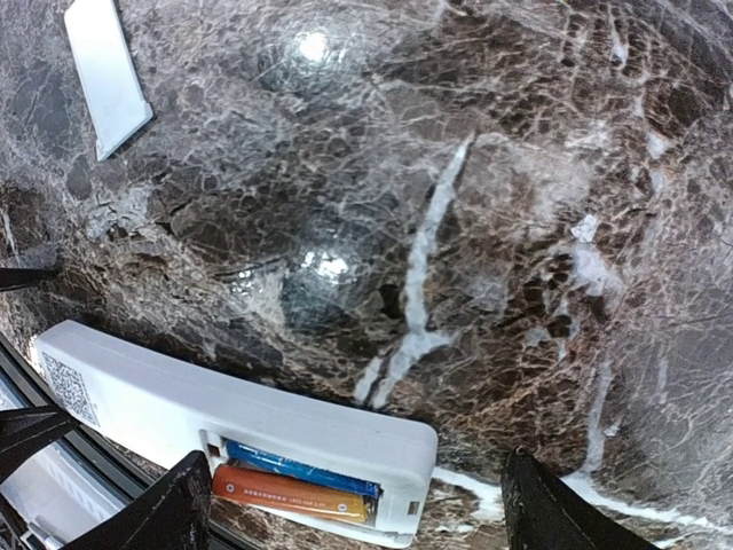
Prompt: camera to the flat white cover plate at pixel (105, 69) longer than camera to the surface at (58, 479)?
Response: No

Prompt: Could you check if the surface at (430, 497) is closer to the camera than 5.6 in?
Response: Yes

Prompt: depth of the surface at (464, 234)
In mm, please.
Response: ~81 mm

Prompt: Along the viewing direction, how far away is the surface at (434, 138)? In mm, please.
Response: ~77 mm

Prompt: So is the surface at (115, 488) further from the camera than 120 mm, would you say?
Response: Yes

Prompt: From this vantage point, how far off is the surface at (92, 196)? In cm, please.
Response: ~11.2 cm

